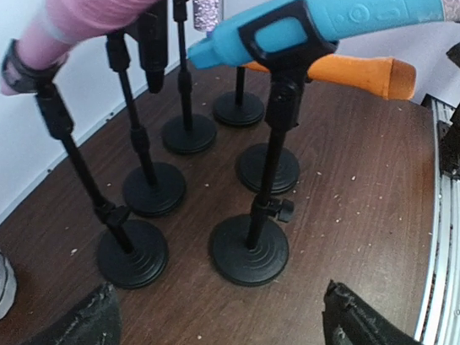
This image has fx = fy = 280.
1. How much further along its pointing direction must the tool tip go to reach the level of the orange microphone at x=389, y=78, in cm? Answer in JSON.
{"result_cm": 20.4}
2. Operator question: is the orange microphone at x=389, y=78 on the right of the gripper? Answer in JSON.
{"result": true}
